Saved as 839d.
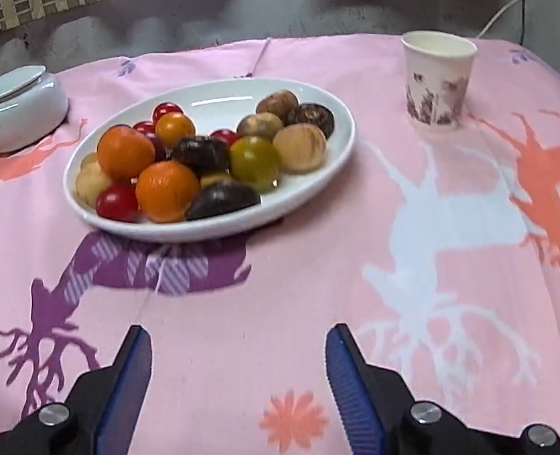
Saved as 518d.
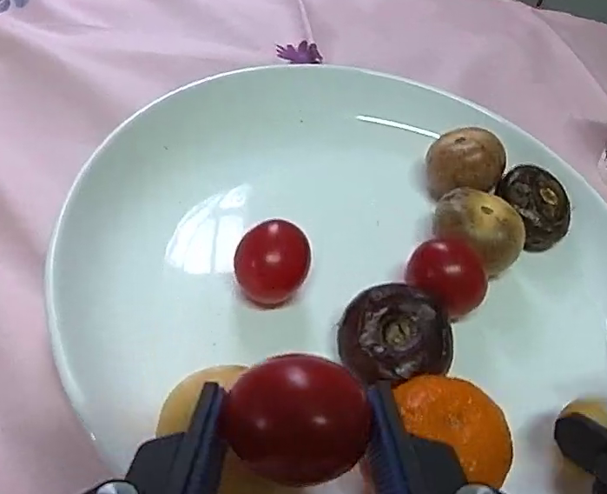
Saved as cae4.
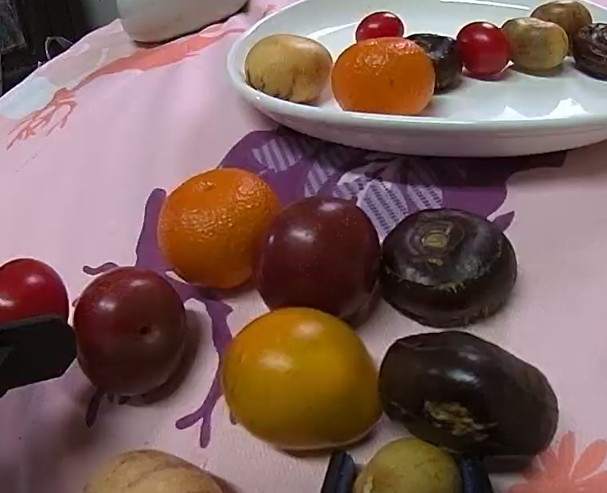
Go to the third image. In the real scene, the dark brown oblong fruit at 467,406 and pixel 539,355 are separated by 5.2 centimeters, point to point.
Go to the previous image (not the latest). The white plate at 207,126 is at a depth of 24.2 centimeters.
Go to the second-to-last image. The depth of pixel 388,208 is 24.9 centimeters.
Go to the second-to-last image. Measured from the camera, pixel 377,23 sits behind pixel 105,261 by 19.0 centimeters.
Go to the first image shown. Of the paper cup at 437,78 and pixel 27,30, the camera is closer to the paper cup at 437,78.
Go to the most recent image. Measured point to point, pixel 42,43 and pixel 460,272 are 161.1 centimeters apart.
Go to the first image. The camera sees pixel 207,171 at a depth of 29.5 centimeters.
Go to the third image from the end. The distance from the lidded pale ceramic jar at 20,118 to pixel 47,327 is 32.5 centimeters.
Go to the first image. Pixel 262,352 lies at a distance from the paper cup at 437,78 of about 26.9 centimeters.
